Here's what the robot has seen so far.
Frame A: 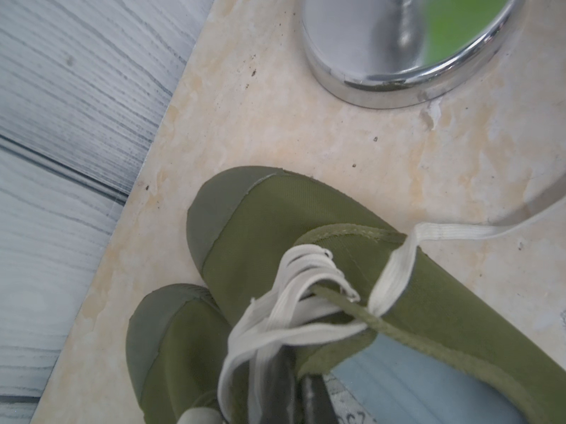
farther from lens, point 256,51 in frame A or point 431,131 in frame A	point 256,51 in frame A
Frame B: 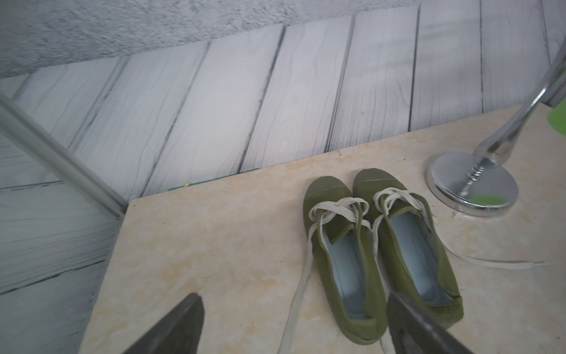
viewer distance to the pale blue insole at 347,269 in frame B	28 centimetres
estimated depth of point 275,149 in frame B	47 centimetres
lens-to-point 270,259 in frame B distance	33 centimetres
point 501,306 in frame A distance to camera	13 centimetres
